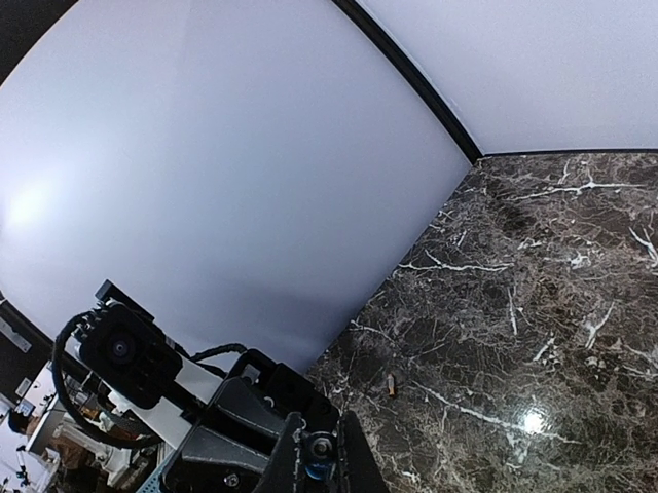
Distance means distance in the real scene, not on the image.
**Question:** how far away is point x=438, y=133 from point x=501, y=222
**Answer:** about 33.6 centimeters

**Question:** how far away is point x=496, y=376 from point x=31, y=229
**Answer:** about 84.9 centimeters

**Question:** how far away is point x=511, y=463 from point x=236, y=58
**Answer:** about 81.6 centimeters

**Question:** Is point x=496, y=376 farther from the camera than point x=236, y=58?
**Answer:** no

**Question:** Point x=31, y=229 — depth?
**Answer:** about 54.4 centimeters

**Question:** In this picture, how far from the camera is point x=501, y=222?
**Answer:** about 59.8 centimeters

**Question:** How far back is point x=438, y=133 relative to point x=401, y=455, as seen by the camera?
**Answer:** about 40.5 centimeters

